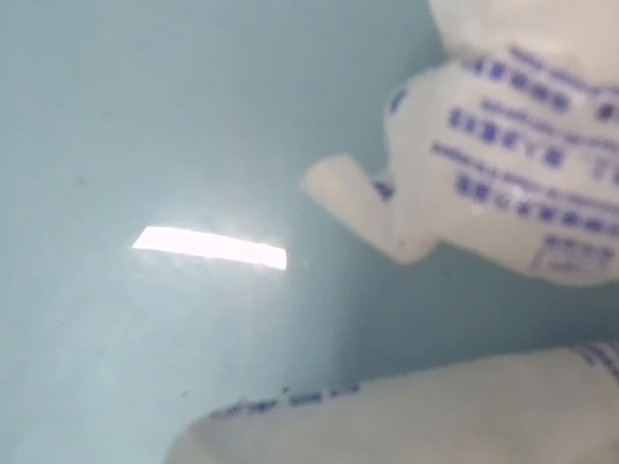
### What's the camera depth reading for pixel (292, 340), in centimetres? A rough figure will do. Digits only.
9

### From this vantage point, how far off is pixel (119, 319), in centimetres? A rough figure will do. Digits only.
10

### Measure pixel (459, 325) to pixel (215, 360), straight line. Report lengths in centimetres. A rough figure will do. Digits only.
4

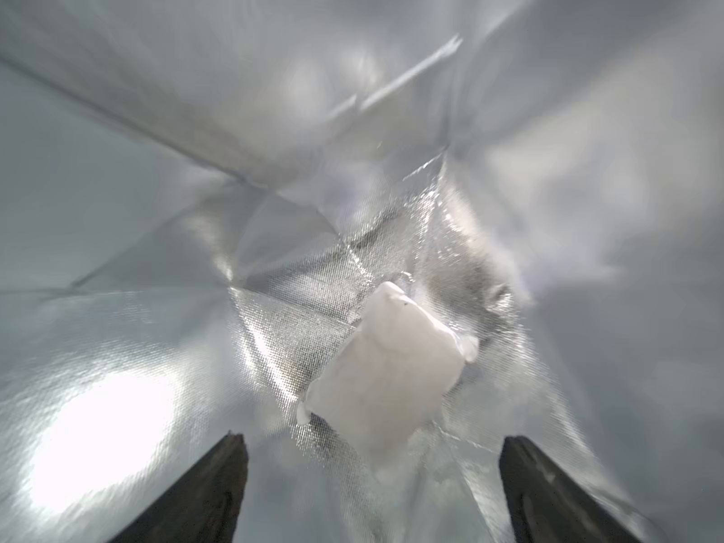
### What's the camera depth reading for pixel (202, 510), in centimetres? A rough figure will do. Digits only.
7

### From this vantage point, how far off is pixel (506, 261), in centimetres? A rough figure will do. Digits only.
19

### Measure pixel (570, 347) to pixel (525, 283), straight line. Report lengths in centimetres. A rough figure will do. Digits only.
4

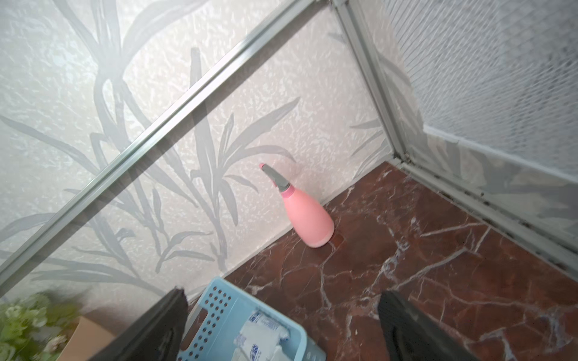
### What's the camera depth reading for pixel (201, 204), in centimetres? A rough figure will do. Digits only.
55

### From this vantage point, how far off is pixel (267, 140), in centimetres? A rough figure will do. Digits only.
50

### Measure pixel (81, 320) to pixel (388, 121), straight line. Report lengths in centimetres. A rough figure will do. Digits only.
94

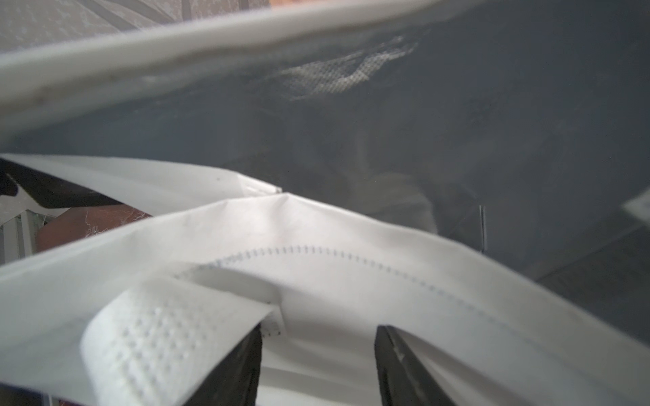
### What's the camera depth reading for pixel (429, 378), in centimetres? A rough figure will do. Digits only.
7

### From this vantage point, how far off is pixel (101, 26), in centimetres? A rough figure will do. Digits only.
39

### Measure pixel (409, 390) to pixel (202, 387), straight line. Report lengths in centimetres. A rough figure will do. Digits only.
6

